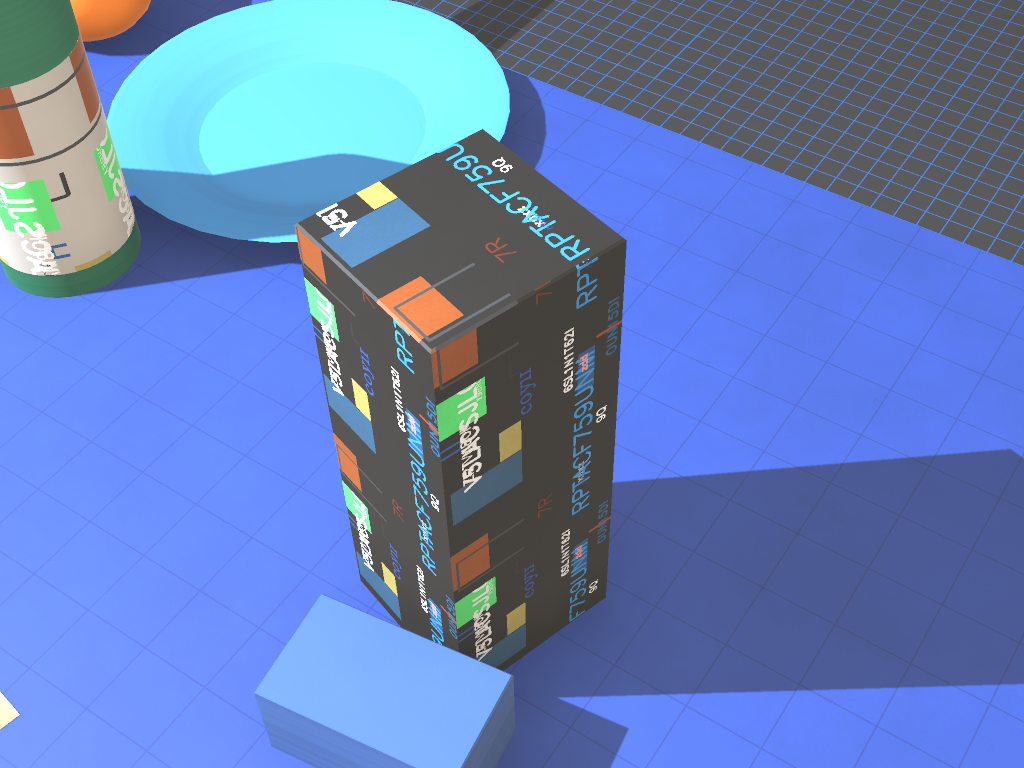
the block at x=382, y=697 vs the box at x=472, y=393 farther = the block
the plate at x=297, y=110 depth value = 74.8 cm
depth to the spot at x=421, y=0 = 191.5 cm
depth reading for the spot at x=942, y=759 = 49.0 cm
